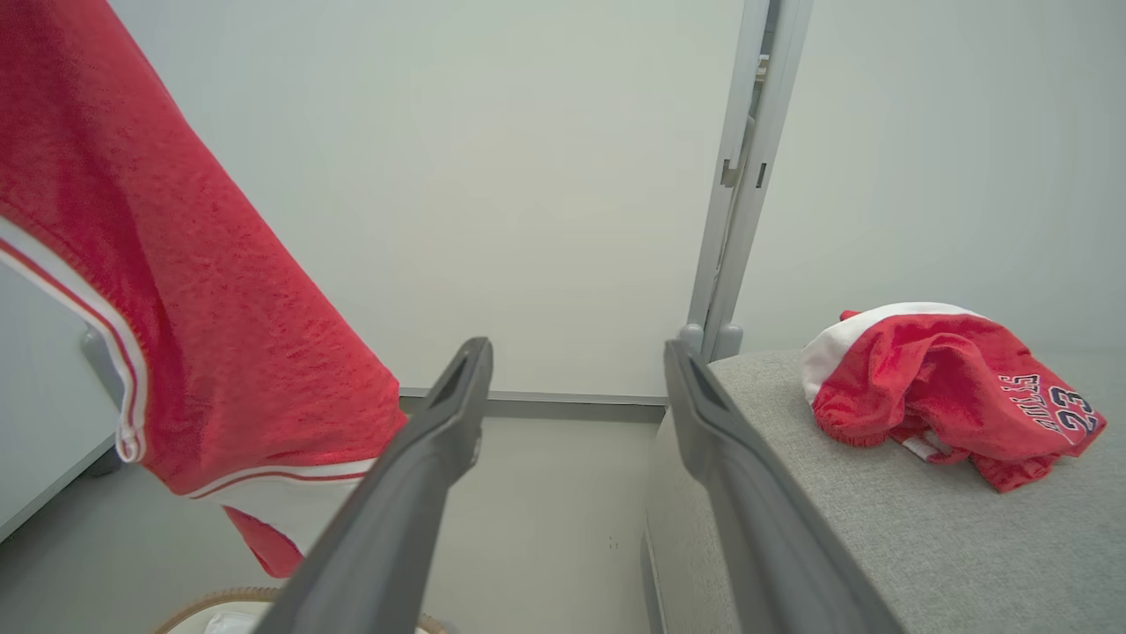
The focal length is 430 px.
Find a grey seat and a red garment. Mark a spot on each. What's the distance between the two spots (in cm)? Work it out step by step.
Grey seat: at (983, 560), depth ≈ 23.8 cm
Red garment: at (920, 375), depth ≈ 28.4 cm
Gap in the image plane ≈ 10.2 cm
Depth gap = 28.4 − 23.8 = 4.6 cm
Straight-line distance = √(gap in the image plane² + depth gap²) = √(10.2² + 4.6²) = 11.2 cm
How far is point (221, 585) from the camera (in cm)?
54.6
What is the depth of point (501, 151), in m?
0.61
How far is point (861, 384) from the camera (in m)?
0.31
